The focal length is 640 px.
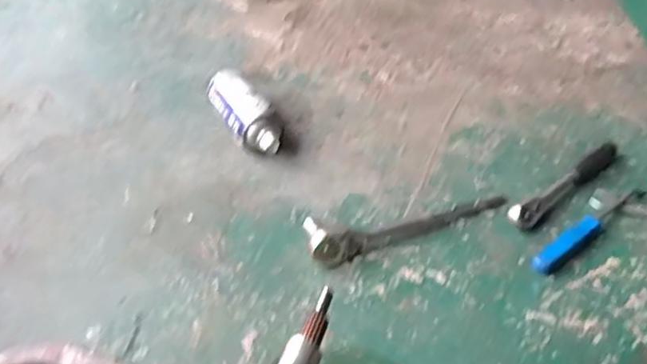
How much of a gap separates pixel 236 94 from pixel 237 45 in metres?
0.235

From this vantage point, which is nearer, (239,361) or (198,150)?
(239,361)

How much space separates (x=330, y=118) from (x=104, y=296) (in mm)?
397

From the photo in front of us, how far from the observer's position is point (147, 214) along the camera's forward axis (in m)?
0.785

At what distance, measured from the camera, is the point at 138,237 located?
0.759m

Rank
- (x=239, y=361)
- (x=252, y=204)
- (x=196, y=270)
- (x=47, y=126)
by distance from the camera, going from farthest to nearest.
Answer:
(x=47, y=126)
(x=252, y=204)
(x=196, y=270)
(x=239, y=361)

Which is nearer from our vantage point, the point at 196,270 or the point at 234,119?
the point at 196,270

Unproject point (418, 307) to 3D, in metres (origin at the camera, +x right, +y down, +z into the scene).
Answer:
(0.098, 0.128, 0.654)

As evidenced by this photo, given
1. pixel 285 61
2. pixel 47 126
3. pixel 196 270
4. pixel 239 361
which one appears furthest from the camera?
pixel 285 61

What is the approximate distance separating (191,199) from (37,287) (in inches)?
8.00

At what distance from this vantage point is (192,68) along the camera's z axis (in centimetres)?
103.1

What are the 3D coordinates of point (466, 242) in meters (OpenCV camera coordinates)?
(0.161, 0.068, 0.725)

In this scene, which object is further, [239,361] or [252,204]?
[252,204]

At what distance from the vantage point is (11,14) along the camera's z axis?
1.191 meters

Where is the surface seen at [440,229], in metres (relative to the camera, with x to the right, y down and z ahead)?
(0.135, 0.054, 0.738)

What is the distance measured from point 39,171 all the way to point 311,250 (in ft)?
1.363

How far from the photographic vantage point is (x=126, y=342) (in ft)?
2.110

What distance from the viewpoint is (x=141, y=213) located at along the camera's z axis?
78.8cm

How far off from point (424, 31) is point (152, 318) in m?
0.670

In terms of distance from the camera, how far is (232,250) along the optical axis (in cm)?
72.8

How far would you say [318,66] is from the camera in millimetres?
1034

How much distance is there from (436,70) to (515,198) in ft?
0.967

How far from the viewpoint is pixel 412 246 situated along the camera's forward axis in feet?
2.356
